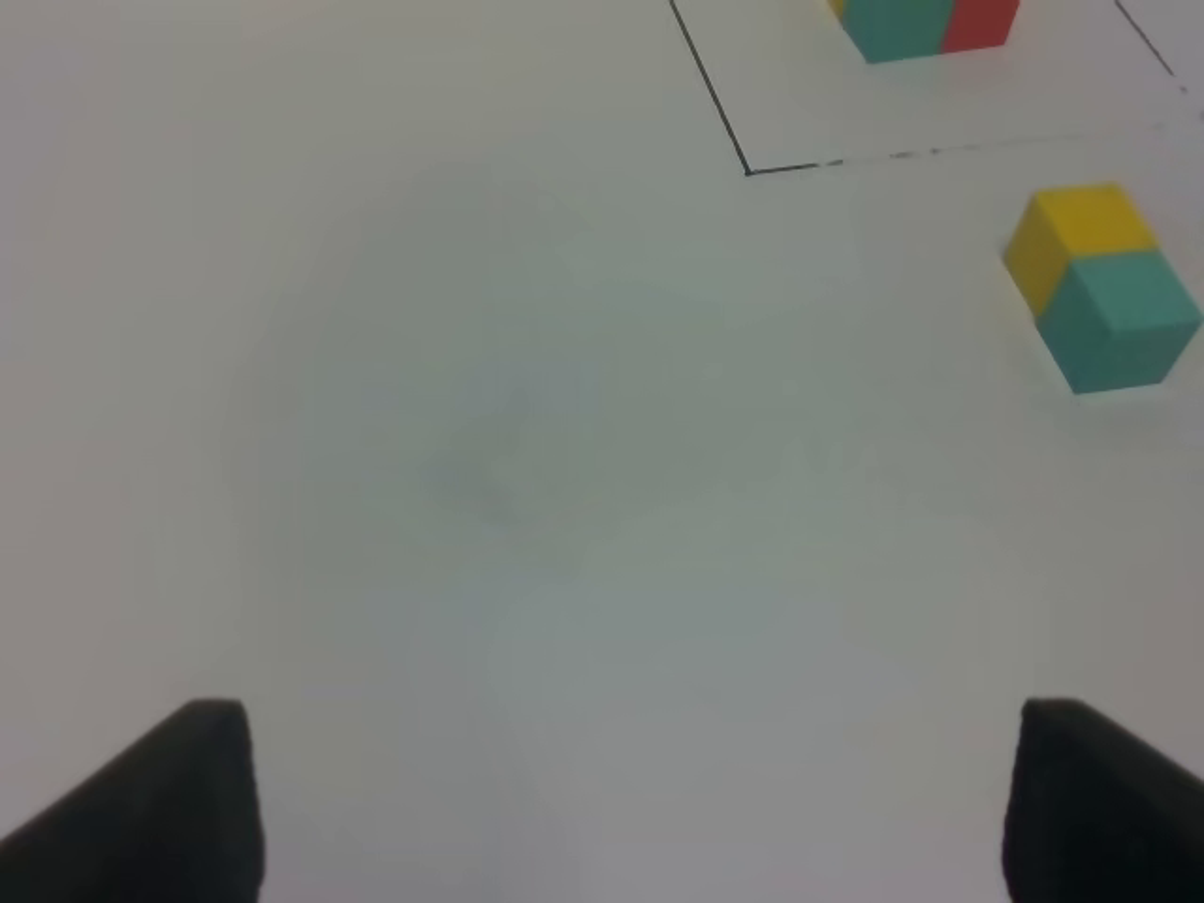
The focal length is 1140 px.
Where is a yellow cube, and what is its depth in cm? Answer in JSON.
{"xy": [1084, 221], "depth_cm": 47.0}
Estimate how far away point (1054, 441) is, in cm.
45.4
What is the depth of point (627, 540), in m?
0.418
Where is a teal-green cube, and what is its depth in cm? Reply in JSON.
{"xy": [1118, 324], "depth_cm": 43.8}
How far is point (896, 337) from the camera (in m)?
0.482
